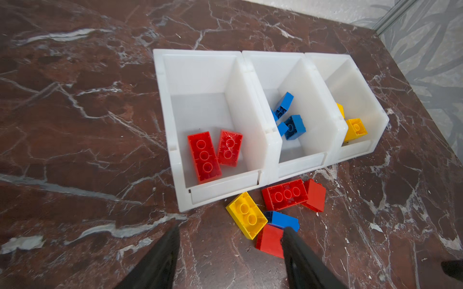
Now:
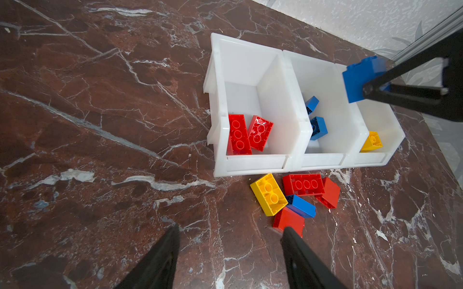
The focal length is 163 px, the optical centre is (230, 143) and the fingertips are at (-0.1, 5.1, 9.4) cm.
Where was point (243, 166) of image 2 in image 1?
[211, 194]
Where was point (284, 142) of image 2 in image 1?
[256, 155]
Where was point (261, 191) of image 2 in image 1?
[236, 214]
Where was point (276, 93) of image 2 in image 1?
[241, 100]
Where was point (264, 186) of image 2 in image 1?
[240, 207]
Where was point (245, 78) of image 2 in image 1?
[207, 87]
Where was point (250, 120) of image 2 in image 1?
[217, 135]
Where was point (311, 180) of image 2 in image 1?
[293, 188]
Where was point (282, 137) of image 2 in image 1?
[253, 149]
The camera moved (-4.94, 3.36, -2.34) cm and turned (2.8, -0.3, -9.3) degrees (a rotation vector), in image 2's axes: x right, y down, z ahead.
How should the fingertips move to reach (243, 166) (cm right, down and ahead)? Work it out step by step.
Same point in image 1: (211, 194)
Lens distortion: small
Without the rotation = (211, 194) rotated by (-2.8, 0.3, 9.3) degrees = (203, 199)
Shift in x = 203 - 243 = -40 px
Pixels from centre = 203 - 230 = -27 px
Depth = (focal length * move right - pixels from centre * move ahead) / shift = (163 * (-4.94) - (-27) * (-2.34)) / (-40) = (-805.22 - 63.18) / (-40) = -868.4 / (-40) = 21.7 cm
Right of the camera: about 1.7 cm
Down from the camera: about 2.9 cm
Offset = (right, down, depth) - fingertips = (1.7, 2.9, 21.7) - (-0.1, 5.1, 9.4) = (1.8, -2.2, 12.3) cm
Between the fingers? no
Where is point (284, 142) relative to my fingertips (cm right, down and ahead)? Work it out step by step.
Same point in image 1: (256, 155)
Lens distortion: small
Without the rotation = (256, 155) rotated by (-2.8, 0.3, 9.3) degrees = (254, 167)
Shift in x = 254 - 284 = -30 px
Pixels from centre = 254 - 230 = 24 px
Depth = (focal length * move right - pixels from centre * move ahead) / shift = (163 * (-4.94) - 24 * (-2.34)) / (-30) = (-805.22 - (-56.16)) / (-30) = -749.06 / (-30) = 25.0 cm
Right of the camera = (x - centre x) * depth / focal length = (284 - 230) * 25.0 / 163 = 8.3 cm
Down from the camera = (y - centre y) * depth / focal length = (142 - 143) * 25.0 / 163 = -0.2 cm
Offset = (right, down, depth) - fingertips = (8.3, -0.2, 25.0) - (-0.1, 5.1, 9.4) = (8.4, -5.3, 15.6) cm
Between the fingers? no
